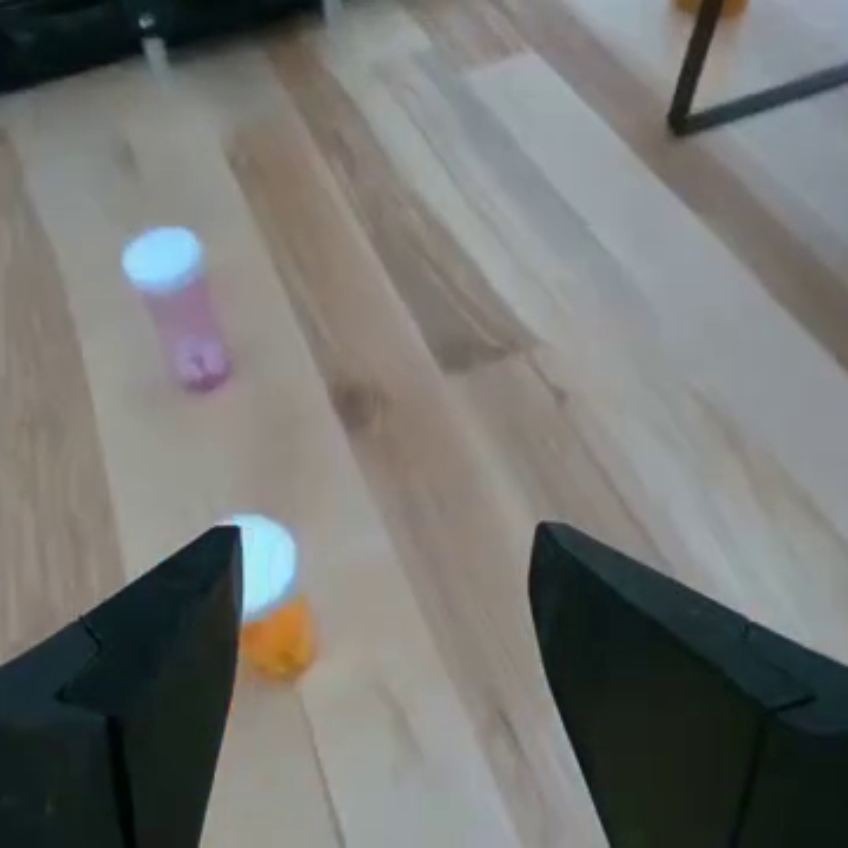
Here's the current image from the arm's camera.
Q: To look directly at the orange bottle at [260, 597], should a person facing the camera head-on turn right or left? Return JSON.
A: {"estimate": "right"}
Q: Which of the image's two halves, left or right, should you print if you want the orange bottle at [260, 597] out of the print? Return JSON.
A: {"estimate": "right"}
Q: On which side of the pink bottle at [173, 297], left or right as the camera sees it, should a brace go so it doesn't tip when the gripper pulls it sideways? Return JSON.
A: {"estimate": "right"}
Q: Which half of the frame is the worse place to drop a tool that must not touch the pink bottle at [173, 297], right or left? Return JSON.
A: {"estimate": "left"}
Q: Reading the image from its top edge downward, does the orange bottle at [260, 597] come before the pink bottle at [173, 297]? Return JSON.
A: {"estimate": "no"}
